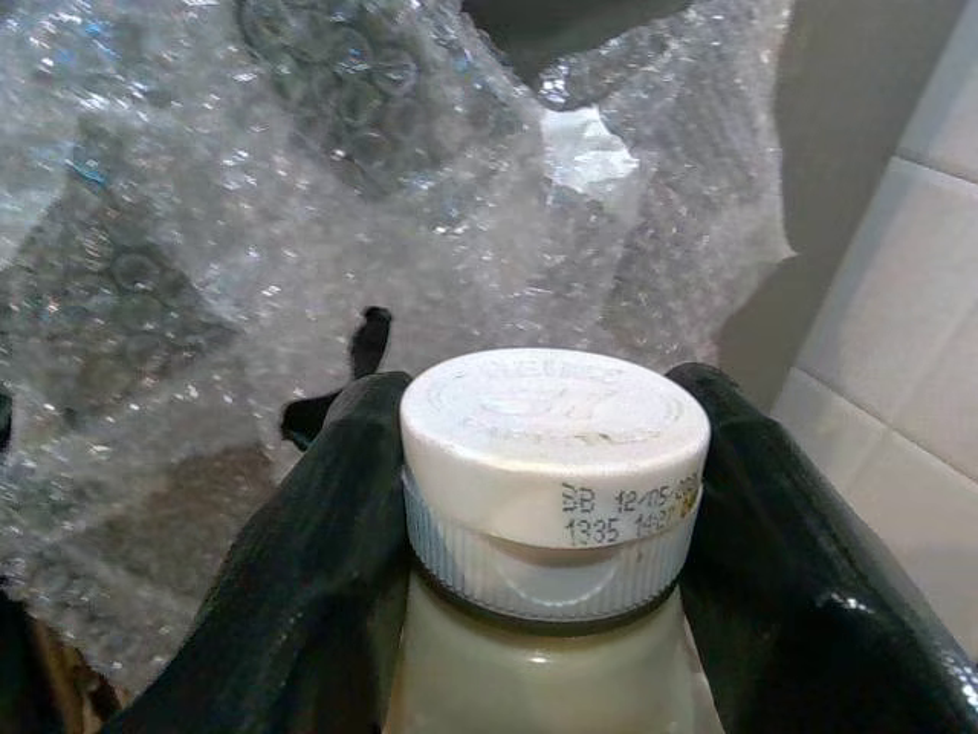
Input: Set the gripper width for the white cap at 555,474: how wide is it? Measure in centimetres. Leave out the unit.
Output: 3.2
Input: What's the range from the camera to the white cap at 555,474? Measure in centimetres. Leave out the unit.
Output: 5.9
